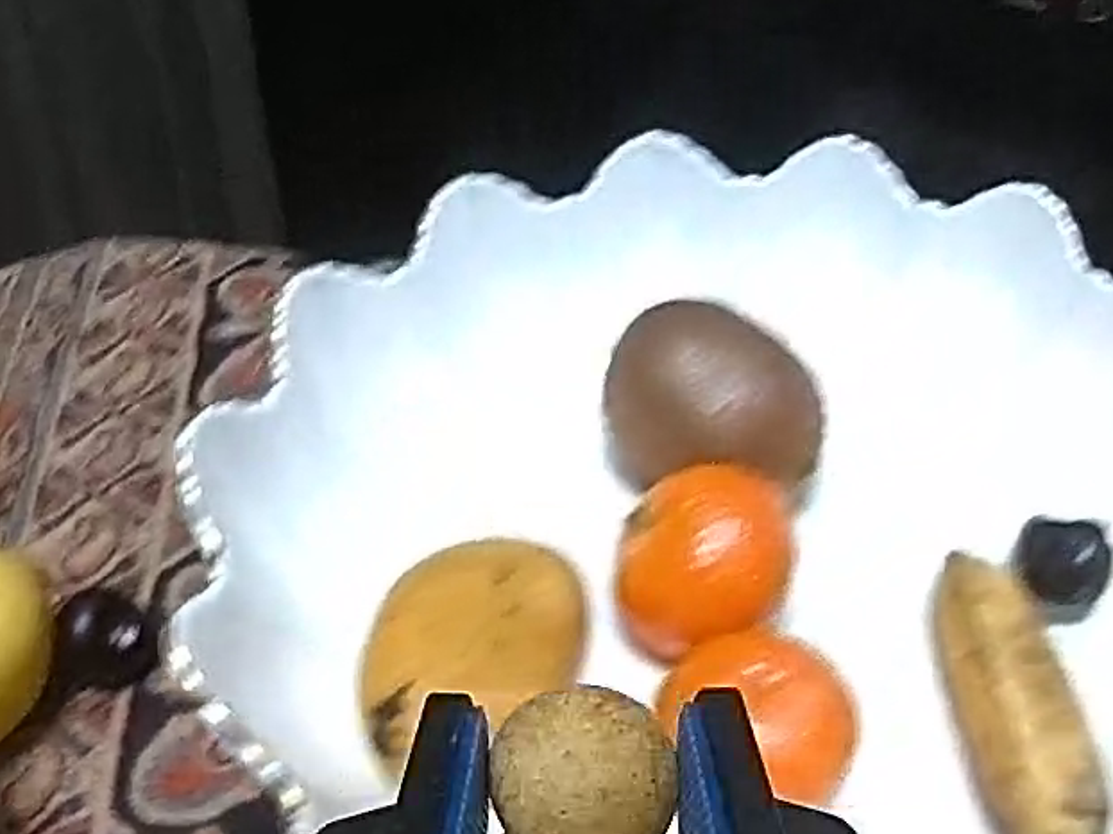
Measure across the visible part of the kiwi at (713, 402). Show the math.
Physical size ≈ 6.0 cm
Edges: (603, 387), (824, 418)
Size in pixels = √((824 − 603)² + (418 − 387)²) = 223 px
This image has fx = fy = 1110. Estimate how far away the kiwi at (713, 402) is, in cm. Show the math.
Depth = focal length × physical size / size in pixels = 1110 × 6.0 / 223 = 29.9 cm
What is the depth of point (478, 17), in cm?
51.0
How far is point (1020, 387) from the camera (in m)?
0.317
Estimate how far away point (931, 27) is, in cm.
40.2
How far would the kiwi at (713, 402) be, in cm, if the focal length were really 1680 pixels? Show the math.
Depth = focal length × physical size / size in pixels = 1680 × 6.0 / 223 = 45.2 cm
